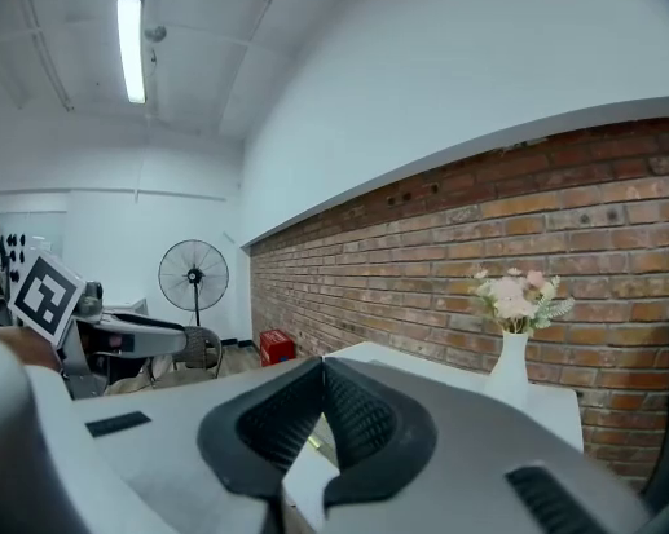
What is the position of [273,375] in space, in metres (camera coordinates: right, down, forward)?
(-0.030, 0.056, 0.091)

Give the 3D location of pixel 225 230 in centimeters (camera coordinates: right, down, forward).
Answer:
(-144.9, -47.1, 236.2)

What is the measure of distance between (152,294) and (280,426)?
2.748 metres

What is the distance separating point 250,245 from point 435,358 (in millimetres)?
2247

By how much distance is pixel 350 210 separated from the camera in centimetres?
96.4

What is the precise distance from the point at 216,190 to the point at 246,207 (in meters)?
0.662

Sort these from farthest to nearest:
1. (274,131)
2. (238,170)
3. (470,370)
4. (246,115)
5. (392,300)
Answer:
1. (238,170)
2. (246,115)
3. (274,131)
4. (392,300)
5. (470,370)

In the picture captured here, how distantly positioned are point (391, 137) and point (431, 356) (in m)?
0.772

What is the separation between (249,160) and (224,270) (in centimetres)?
142.1

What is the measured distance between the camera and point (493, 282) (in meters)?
0.361

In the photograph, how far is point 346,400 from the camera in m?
0.090

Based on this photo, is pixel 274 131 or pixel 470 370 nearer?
pixel 470 370

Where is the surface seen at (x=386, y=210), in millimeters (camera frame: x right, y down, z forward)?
(220, -239, 791)

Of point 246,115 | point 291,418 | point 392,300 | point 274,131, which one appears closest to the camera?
point 291,418

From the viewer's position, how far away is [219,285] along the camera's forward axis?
6.633 ft

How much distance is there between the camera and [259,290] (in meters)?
2.151

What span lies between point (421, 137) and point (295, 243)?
1123 mm

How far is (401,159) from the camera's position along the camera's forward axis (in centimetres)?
55.6

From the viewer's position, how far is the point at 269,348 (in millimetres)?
1354

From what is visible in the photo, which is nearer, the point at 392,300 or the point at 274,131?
the point at 392,300

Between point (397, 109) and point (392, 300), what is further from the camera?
point (392, 300)

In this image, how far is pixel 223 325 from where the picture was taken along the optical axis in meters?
2.296

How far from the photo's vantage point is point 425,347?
25.63 inches
